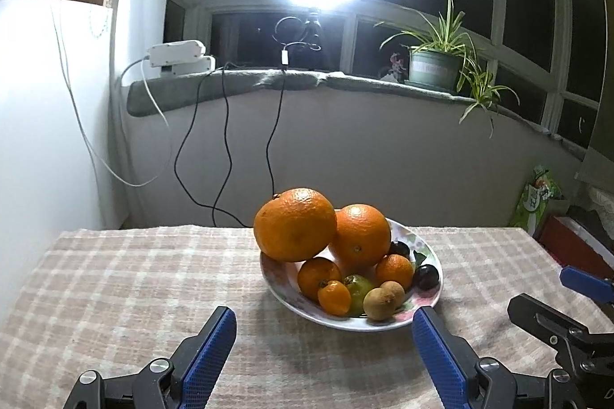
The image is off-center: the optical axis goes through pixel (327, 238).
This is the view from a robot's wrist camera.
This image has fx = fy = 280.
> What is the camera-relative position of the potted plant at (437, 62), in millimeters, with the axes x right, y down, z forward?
(281, -438, 546)
